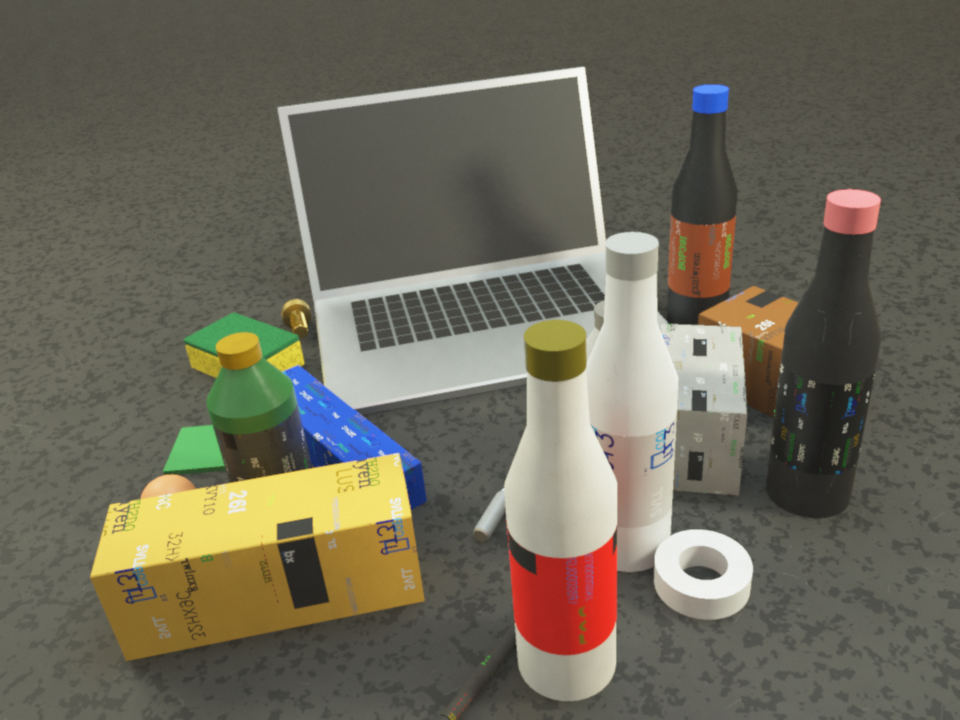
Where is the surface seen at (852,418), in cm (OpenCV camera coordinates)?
(24.9, 3.9, 57.3)

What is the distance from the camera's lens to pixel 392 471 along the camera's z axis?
0.578 metres

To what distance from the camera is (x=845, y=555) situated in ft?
1.918

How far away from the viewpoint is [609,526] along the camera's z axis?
44.9cm

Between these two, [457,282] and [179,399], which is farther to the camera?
[457,282]

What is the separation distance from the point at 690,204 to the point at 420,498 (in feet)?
1.207

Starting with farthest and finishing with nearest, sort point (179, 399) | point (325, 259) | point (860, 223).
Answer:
point (325, 259) > point (179, 399) > point (860, 223)

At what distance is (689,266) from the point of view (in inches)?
32.20

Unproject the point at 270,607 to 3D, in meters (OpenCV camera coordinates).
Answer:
(-0.135, 0.160, 0.554)

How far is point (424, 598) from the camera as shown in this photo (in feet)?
1.905

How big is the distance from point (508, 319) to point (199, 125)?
1061 millimetres

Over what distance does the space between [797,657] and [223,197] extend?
3.494 feet

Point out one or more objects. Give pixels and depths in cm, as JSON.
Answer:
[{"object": "bottle", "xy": [702, 214], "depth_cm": 78.7}]

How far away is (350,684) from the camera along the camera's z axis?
526 mm

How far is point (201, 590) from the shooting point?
0.536 meters

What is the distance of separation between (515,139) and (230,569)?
604mm

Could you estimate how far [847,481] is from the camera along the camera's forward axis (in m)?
0.606

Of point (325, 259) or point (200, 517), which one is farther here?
point (325, 259)
